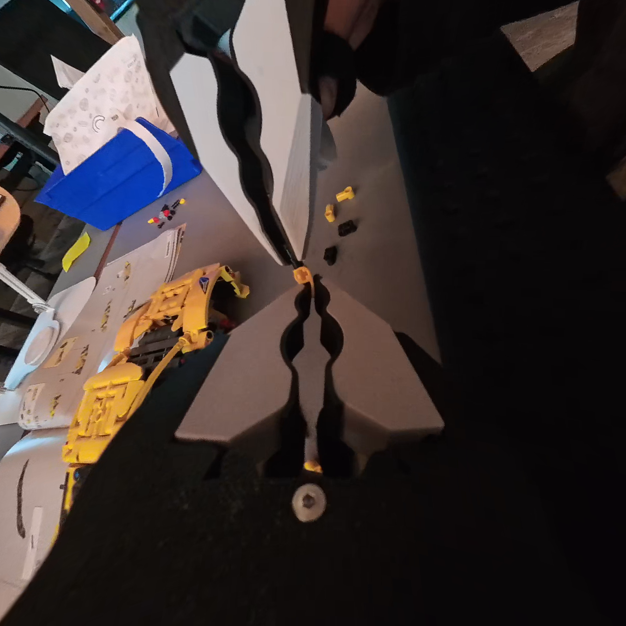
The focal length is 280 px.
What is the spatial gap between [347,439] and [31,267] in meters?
2.773

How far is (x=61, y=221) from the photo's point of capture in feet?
11.115

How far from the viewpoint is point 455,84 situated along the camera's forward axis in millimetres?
226

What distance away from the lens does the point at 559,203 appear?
0.150 metres

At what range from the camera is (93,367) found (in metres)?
0.338

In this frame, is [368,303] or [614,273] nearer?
[614,273]

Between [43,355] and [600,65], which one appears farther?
[43,355]

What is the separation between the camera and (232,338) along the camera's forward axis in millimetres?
93

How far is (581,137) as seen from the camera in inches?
6.30

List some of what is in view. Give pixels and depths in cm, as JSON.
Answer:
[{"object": "blue plastic parts bin", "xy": [117, 183], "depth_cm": 44.8}, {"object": "plain grey table", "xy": [377, 172], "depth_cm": 25.6}, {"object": "bare wooden beam", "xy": [84, 0], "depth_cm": 277.1}]

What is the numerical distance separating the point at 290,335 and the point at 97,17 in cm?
469.6

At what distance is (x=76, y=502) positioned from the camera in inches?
2.17

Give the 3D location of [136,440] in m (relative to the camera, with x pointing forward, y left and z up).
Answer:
(0.065, 0.039, -0.028)

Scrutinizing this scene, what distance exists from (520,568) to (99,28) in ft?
15.737

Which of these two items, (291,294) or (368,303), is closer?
(291,294)

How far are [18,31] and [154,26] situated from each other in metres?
1.464

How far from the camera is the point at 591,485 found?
0.349 ft

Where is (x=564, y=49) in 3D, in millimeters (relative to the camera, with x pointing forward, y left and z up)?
(205, -187, 198)
